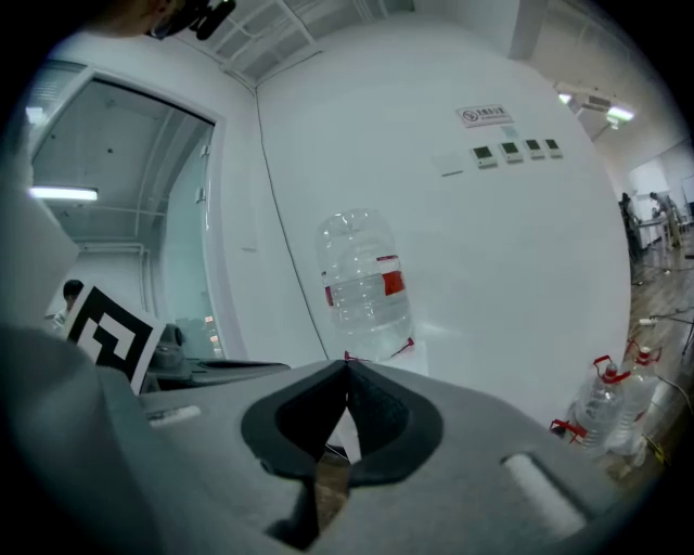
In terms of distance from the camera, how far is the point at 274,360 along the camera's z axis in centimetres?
78.9

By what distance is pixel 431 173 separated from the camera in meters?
0.542

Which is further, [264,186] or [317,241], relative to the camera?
[264,186]

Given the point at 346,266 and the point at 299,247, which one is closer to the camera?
the point at 346,266

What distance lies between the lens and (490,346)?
0.491m

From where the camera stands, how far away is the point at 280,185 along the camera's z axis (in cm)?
80.0

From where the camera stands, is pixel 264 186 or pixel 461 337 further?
pixel 264 186

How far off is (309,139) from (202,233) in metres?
0.752

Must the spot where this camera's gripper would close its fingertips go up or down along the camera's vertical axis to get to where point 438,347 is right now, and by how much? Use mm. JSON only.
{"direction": "down", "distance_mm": 227}

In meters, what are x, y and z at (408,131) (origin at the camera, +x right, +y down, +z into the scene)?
(0.261, -0.634, 0.549)

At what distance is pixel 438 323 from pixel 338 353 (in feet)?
1.502

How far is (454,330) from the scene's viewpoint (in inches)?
21.60

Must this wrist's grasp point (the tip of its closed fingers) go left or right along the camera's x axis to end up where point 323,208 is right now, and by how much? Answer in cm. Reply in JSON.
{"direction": "left", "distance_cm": 10.6}

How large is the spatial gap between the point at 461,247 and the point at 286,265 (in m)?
0.779

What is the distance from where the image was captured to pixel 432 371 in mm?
581

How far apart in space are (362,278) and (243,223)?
0.806 metres

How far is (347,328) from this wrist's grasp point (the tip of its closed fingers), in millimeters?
357

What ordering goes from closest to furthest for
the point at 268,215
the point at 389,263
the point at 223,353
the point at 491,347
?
the point at 389,263 → the point at 491,347 → the point at 223,353 → the point at 268,215

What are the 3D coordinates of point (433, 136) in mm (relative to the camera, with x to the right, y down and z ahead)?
(358, -596, 515)

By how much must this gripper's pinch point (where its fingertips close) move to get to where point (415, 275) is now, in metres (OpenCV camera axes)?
(0.264, -0.058, 0.490)

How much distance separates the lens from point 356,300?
0.429 meters

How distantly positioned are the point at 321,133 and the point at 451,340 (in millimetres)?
1152

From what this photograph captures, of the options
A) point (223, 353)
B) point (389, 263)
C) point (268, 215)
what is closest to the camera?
point (389, 263)

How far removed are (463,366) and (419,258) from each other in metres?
0.481

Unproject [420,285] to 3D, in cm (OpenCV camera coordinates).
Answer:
(27.4, 3.3, 59.2)

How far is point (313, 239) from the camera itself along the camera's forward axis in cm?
73.7

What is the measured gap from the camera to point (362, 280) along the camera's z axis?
0.423 m
